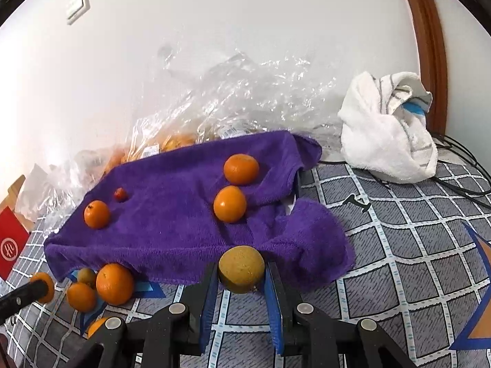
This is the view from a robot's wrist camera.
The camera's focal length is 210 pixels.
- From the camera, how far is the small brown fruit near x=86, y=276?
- Approximately 179 mm.
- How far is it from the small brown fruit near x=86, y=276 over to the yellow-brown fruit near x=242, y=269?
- ~186 mm
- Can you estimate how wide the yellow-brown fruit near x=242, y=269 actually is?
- I'd estimate 25 mm.
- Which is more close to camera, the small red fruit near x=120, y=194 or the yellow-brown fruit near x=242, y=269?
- The yellow-brown fruit is nearer.
